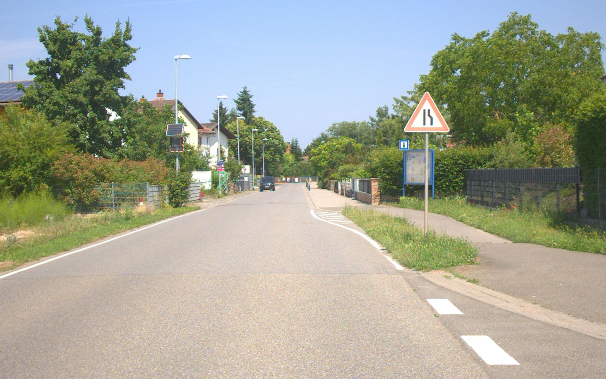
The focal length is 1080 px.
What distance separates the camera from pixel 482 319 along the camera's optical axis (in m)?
11.4

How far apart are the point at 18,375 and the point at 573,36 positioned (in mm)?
52397

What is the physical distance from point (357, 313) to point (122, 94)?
45.4 m

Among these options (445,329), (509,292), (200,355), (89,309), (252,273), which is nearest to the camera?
(200,355)

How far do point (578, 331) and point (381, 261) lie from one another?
8.20 metres

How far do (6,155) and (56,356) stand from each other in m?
39.3

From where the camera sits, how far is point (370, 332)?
10.5 metres

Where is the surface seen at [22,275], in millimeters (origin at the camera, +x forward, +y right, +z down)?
(17055, -4398, 1415)

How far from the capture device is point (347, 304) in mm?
12622

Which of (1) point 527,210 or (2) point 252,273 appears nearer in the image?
(2) point 252,273

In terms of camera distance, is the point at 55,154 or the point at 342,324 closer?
the point at 342,324

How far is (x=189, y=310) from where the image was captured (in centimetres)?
1198

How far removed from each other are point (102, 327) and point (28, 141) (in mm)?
37178

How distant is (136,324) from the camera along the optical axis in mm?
10906

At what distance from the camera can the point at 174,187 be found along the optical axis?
161ft

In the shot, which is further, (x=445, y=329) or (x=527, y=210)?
(x=527, y=210)

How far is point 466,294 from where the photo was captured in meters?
13.6

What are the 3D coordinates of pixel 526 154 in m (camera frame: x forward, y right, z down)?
(41.18, 8.60, -1.16)

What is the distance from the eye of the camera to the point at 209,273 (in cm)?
1633

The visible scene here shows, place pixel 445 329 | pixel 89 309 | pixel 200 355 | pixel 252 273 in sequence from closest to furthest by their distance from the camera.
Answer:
pixel 200 355 < pixel 445 329 < pixel 89 309 < pixel 252 273

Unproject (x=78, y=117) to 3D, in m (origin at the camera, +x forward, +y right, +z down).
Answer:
(54.45, -11.20, -3.40)

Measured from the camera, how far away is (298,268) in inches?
673

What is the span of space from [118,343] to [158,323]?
1.41 metres
